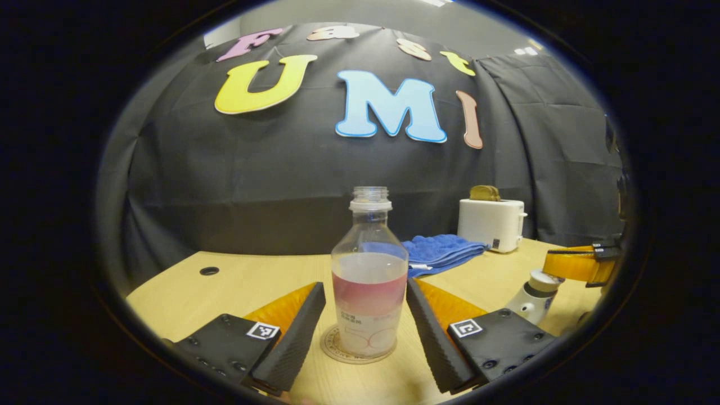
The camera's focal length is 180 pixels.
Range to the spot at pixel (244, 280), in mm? 320
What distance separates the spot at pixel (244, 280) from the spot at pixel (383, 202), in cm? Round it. 40
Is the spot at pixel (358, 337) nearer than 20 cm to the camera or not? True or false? True.
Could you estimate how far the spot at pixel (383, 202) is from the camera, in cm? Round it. 14
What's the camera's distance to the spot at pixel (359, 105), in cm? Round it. 49
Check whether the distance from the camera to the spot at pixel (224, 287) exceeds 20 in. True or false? False.
